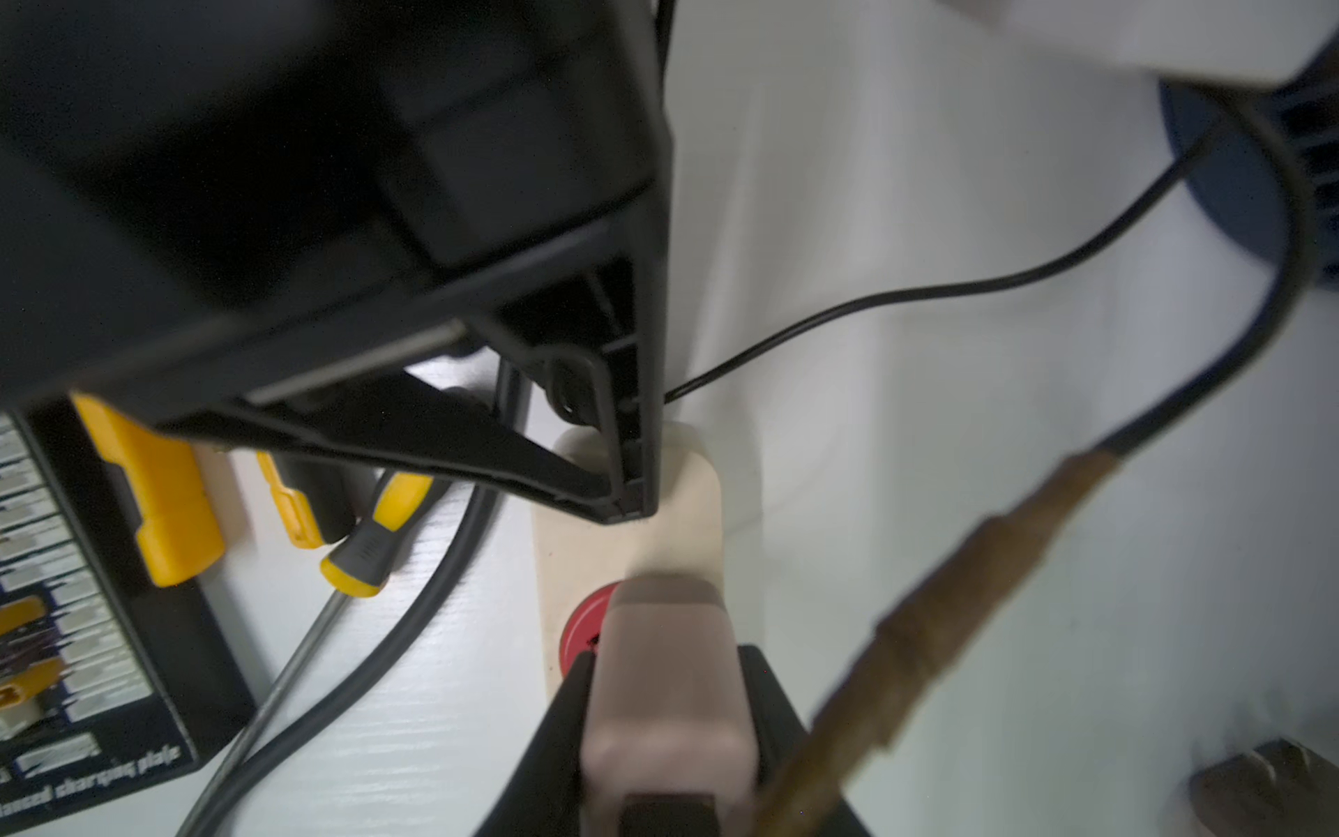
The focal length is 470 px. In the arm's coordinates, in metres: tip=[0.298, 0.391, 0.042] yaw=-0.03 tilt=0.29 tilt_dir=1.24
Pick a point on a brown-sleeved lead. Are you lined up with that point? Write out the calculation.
Brown-sleeved lead: at (792, 792)
Spot straight below the gripper: (665, 678)
Gap right in the image ≈ 0.014 m
Gap up in the image ≈ 0.010 m (as if seen from straight overhead; perspective puts the point's pixel below the landing spot)
Image right, in the arm's axes = (cos(yaw), sin(yaw)) = (cos(-0.03), sin(-0.03)) = (1.000, -0.030)
Image up, in the arm's axes = (-sin(yaw), cos(yaw)) = (0.030, 1.000)
Move = gap right × image right + gap up × image up = 0.014 × (1.000, -0.030) + 0.010 × (0.030, 1.000) = (0.014, 0.010) m
Target = tip + move = (0.298, 0.391) + (0.014, 0.010) = (0.312, 0.401) m
Length of the move = √(0.014² + 0.010²) = 0.017 m
Lined up (within 0.02 m)? 0.017 < 0.02, so yes
